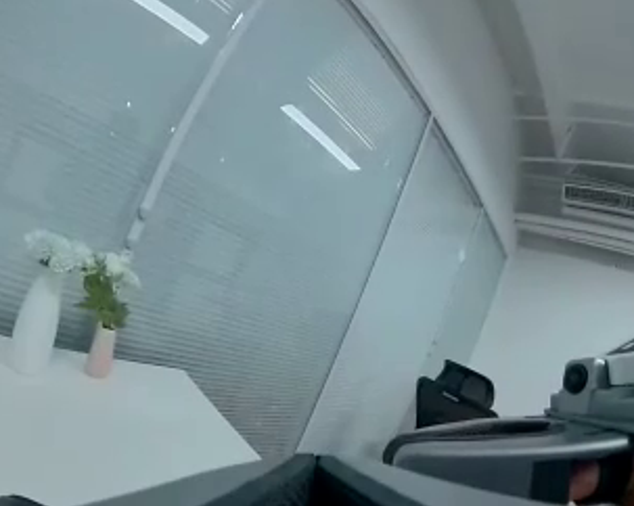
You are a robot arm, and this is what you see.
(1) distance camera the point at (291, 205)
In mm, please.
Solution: 1157 millimetres
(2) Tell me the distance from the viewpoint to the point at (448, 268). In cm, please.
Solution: 209.6 centimetres
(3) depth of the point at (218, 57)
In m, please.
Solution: 0.891 metres
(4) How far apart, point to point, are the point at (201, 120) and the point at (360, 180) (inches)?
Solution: 28.1 inches
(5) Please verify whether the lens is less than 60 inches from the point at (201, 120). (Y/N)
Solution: Y
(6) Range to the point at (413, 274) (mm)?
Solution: 1790 millimetres
